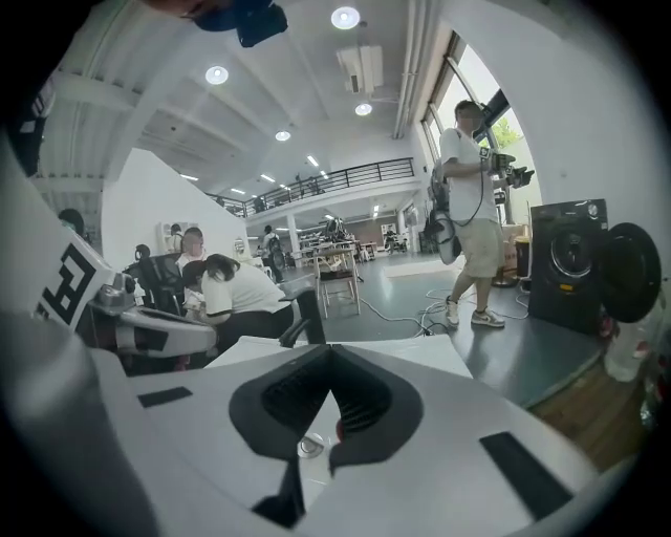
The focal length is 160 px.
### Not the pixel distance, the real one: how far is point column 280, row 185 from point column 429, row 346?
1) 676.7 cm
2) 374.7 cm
1

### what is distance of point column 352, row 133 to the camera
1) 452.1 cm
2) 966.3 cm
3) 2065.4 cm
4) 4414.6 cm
1

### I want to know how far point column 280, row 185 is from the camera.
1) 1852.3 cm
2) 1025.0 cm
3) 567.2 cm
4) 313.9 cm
3

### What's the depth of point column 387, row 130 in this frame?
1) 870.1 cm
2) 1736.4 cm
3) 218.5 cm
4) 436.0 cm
4

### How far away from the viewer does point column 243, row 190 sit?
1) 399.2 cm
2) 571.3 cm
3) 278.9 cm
2

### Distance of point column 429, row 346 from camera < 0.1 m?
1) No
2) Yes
1

